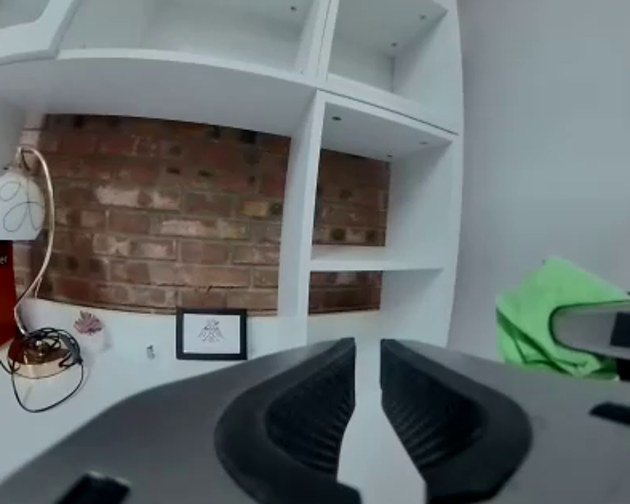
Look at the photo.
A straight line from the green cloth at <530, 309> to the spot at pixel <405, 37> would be 70 centimetres long.
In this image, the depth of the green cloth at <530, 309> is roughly 12 centimetres.
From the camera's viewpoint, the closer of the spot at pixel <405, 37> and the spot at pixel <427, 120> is the spot at pixel <427, 120>.
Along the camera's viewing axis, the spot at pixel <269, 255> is 63 centimetres out.
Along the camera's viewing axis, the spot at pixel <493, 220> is 62 centimetres out.
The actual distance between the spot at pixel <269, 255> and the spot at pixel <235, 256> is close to 8 centimetres.
